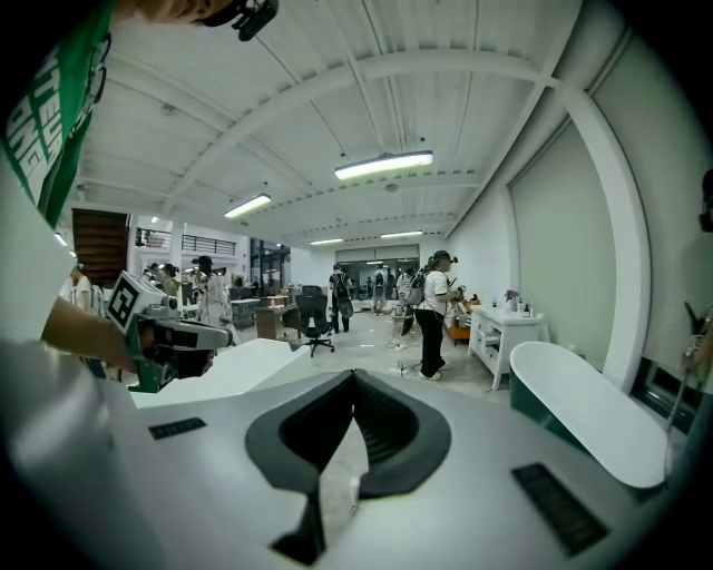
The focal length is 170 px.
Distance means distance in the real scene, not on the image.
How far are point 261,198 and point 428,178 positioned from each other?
8.795 feet

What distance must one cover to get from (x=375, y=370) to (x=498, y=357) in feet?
4.785

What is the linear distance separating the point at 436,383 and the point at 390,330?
2.247m

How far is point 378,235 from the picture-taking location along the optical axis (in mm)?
4648

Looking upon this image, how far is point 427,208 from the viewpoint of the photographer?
144.41 inches

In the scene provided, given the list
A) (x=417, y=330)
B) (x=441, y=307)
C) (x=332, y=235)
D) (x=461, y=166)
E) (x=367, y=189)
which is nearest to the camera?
(x=441, y=307)

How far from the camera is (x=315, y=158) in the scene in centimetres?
191.1

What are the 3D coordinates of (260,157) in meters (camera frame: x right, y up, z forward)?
(-1.268, 1.748, 1.716)

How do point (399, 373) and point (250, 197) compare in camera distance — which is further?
point (250, 197)

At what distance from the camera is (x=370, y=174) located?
2341 mm

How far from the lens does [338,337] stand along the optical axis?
3483 mm

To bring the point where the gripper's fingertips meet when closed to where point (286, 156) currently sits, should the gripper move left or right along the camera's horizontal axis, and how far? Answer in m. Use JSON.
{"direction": "left", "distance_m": 0.903}

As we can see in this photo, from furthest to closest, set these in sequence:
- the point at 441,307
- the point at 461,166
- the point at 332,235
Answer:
the point at 332,235 → the point at 461,166 → the point at 441,307

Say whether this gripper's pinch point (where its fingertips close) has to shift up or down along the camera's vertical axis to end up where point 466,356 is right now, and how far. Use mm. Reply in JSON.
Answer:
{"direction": "down", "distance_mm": 980}

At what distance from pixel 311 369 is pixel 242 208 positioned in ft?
9.428

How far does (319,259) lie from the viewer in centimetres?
492.0

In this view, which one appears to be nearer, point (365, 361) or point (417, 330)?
point (365, 361)

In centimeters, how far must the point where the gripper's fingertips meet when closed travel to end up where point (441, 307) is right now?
180.7

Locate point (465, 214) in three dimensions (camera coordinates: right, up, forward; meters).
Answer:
(2.540, 1.745, 3.328)

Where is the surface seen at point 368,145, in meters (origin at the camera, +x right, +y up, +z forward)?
(0.151, 1.768, 1.694)

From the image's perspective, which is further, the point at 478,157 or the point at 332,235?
the point at 332,235

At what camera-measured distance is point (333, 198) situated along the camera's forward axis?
9.410 feet

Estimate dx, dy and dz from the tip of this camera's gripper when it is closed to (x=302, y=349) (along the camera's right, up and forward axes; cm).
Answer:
(-50.2, -51.9, 141.1)

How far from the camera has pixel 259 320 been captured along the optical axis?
2776 millimetres

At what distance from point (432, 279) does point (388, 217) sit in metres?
3.259

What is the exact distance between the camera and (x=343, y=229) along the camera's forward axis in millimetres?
4726

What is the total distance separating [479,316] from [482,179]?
205.8 cm
